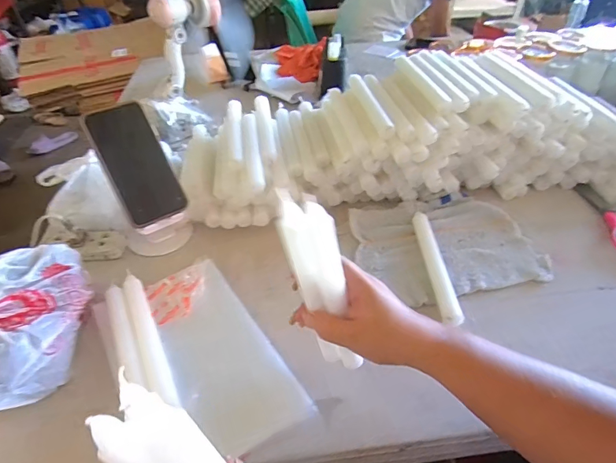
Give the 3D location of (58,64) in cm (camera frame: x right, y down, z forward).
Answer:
(-94.6, -63.2, 154.6)

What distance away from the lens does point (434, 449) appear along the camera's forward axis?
0.389 meters

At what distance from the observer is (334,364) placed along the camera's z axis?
0.422m

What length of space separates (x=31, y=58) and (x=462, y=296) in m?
1.906

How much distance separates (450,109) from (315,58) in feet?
2.113

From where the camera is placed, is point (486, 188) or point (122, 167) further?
point (486, 188)

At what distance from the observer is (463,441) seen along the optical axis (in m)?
0.389

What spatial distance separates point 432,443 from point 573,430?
0.133 metres

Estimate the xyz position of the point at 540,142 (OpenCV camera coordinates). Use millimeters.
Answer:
(345, -132, 607)

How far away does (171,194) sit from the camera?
0.546m

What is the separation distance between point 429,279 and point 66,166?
1.987ft

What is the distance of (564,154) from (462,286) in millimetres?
291

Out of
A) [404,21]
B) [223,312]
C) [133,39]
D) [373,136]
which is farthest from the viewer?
[133,39]

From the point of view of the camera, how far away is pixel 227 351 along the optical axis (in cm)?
45.1

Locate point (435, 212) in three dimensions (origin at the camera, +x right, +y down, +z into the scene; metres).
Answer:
(0.193, -0.028, 0.616)

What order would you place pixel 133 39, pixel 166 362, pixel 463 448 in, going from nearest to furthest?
pixel 463 448, pixel 166 362, pixel 133 39

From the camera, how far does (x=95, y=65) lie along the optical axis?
148.9cm

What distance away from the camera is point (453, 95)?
55.0cm

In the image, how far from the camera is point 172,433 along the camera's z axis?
24.2 cm

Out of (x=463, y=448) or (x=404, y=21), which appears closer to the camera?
(x=463, y=448)

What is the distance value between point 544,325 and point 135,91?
1.032 m

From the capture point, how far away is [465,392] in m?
0.334

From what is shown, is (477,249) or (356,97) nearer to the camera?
(477,249)
